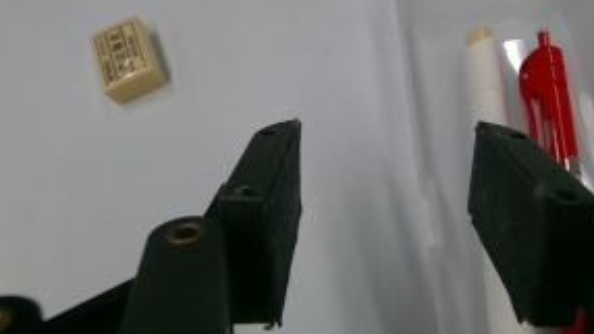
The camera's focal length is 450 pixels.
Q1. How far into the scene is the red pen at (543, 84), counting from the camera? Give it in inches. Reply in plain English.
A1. The red pen at (543, 84) is at a depth of 6.3 in.

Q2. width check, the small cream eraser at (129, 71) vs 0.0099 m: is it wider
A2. Yes

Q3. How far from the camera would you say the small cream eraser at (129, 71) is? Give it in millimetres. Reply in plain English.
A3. From the lens, the small cream eraser at (129, 71) is about 185 mm away.

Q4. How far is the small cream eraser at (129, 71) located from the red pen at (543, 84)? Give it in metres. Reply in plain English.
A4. The distance of the small cream eraser at (129, 71) from the red pen at (543, 84) is about 0.161 m.

